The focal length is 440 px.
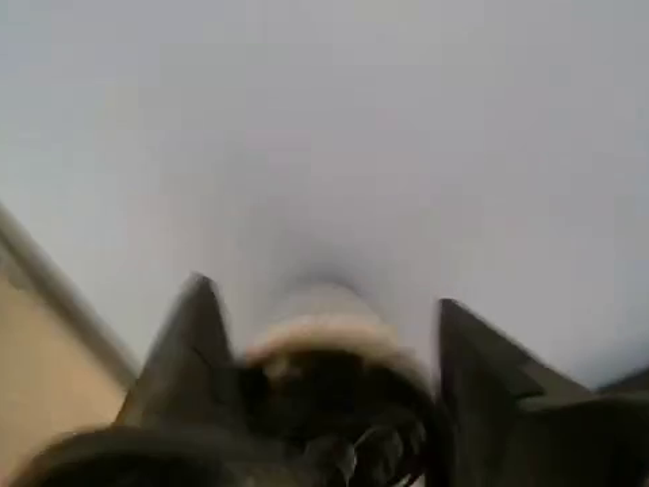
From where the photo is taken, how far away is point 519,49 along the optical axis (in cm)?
20.3

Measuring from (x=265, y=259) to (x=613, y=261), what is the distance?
19.0 cm

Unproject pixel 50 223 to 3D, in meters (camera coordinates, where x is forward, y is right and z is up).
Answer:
(0.241, -0.150, 0.011)

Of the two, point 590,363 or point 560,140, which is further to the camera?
point 590,363

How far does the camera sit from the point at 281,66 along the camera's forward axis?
0.210 m

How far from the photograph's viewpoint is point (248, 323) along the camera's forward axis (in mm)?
253

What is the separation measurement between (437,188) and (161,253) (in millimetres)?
153

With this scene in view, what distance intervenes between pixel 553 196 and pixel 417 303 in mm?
91

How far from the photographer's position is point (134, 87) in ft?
0.706

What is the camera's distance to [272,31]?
20.5 cm

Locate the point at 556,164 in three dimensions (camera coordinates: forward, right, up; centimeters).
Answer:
(21.9, 11.8, 4.0)

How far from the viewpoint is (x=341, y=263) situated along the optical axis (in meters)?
0.239

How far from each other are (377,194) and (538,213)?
8.5 cm

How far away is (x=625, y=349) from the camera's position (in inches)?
9.82

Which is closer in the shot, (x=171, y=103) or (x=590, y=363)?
(x=171, y=103)

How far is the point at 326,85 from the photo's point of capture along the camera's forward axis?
212 mm

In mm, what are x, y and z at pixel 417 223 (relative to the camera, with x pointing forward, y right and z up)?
(231, 49, 10)

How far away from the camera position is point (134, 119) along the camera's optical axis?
0.220 meters

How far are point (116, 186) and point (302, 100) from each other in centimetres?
10.7

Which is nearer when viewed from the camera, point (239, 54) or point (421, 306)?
point (239, 54)

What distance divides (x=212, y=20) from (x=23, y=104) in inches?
4.16
